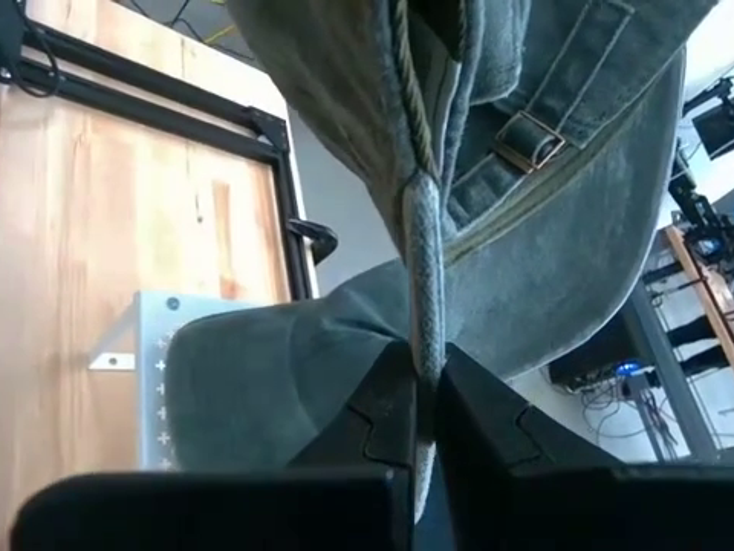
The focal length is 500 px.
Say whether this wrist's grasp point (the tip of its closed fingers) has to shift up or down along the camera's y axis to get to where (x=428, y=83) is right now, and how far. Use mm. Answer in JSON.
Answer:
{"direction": "up", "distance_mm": 53}

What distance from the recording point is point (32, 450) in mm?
387

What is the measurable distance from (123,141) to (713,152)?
312.3cm

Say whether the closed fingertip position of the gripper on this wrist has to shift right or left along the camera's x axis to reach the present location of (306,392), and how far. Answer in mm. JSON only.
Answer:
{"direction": "left", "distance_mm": 49}

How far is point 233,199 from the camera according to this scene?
0.64 meters

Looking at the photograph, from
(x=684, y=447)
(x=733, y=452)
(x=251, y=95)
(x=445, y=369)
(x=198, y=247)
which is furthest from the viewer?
(x=684, y=447)

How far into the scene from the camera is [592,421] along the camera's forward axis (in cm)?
277.2

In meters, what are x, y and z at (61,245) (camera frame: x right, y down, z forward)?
(-0.287, -0.028, 0.471)

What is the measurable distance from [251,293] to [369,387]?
52.9 cm

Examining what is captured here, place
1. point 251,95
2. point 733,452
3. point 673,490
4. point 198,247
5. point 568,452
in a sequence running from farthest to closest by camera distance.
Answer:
point 733,452 → point 251,95 → point 198,247 → point 568,452 → point 673,490

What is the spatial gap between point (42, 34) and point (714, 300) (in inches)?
110.51

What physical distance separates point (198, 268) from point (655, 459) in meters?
3.03

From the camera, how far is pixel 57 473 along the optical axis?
0.39 metres

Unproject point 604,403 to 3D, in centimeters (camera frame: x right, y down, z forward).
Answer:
(137.8, 73.9, 281.2)

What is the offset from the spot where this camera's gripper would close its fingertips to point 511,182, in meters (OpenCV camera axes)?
(0.027, -0.044, 0.028)

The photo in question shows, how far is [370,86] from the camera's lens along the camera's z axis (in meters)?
0.09

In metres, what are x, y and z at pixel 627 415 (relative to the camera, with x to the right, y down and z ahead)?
(1.545, 0.829, 2.868)

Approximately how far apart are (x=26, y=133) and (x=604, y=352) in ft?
8.65

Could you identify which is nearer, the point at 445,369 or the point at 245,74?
the point at 445,369

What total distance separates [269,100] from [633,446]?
2.92m

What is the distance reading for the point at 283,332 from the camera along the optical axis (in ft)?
1.04

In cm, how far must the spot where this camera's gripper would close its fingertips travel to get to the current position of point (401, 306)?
23.1

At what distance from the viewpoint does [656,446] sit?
2.67 m

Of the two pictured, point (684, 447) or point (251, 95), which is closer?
point (251, 95)

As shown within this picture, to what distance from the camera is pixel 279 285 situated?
624mm

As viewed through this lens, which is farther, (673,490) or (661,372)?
(661,372)

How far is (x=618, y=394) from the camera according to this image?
275.0 centimetres
